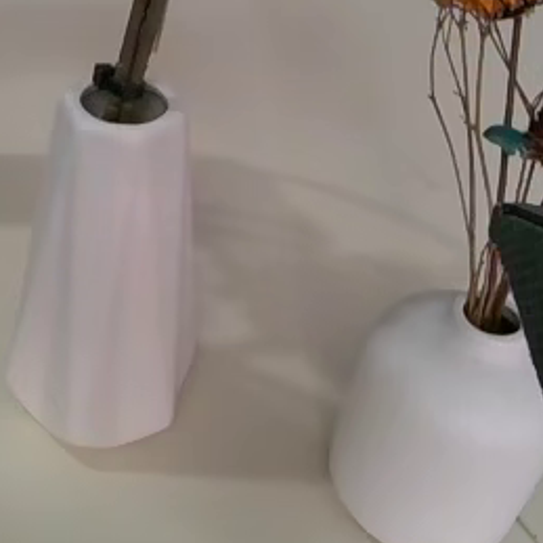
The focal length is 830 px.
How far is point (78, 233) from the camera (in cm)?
27.7
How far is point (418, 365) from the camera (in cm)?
28.0
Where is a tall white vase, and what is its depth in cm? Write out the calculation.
Position in the image: (103, 346)
Opposite edges: (30, 258), (189, 288)
Span in pixels = sqrt((189 - 30)^2 + (288 - 258)^2) = 162 px
Real span: about 5.9 cm
Depth = focal length * real span / span in pixels = 830 * 5.9 / 162 = 30.2 cm
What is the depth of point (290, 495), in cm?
32.6
